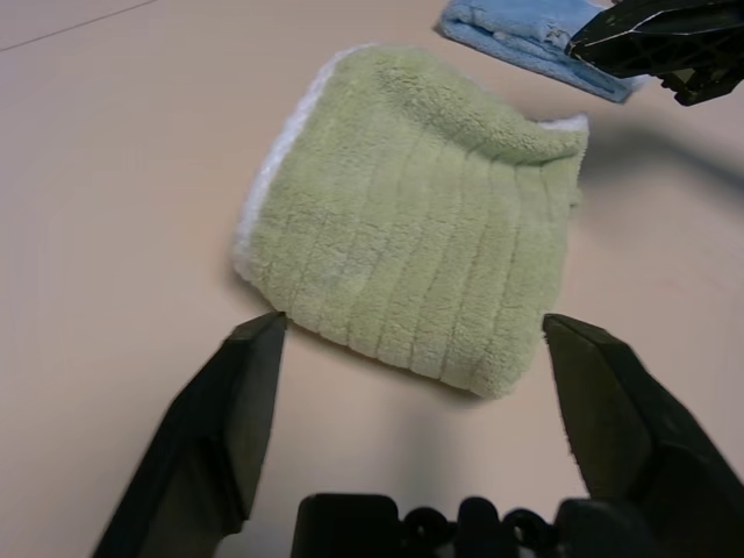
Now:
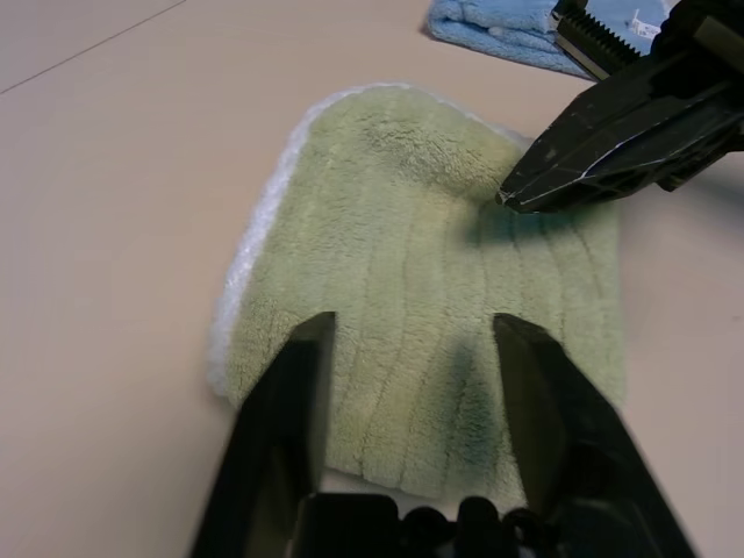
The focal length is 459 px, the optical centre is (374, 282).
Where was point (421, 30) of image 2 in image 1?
[434, 29]
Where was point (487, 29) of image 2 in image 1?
[492, 33]
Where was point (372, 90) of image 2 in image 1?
[390, 42]
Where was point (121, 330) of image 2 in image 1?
[157, 220]
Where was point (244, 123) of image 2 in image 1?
[273, 81]
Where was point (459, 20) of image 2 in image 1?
[469, 22]
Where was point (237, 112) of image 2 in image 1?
[267, 71]
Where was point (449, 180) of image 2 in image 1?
[443, 122]
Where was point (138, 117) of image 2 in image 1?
[180, 64]
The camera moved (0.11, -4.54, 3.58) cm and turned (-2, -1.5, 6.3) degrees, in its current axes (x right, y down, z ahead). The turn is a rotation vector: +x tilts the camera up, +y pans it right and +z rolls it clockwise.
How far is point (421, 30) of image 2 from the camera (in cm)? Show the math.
Same point in image 1: (434, 29)
Lens distortion: small
With the camera's turn undone = (434, 29) rotated by (2, 1.5, -6.3) degrees = (418, 1)
Parallax in y = 1 - 30 = -29 px
Pixels from centre = 1 - 282 = -281 px
Depth = (focal length * move down - pixels from centre * move ahead) / parallax = (459 * (-4.54) - (-281) * 3.58) / (-29) = (-2083.86 - (-1005.98)) / (-29) = -1077.88 / (-29) = 37.2 cm
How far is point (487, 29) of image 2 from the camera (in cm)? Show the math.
Same point in image 1: (492, 33)
Lens distortion: small
With the camera's turn undone = (492, 33) rotated by (2, 1.5, -6.3) degrees = (478, -2)
Parallax in y = -2 - 29 = -31 px
Pixels from centre = -2 - 282 = -284 px
Depth = (focal length * move down - pixels from centre * move ahead) / parallax = (459 * (-4.54) - (-284) * 3.58) / (-31) = (-2083.86 - (-1016.72)) / (-31) = -1067.14 / (-31) = 34.4 cm
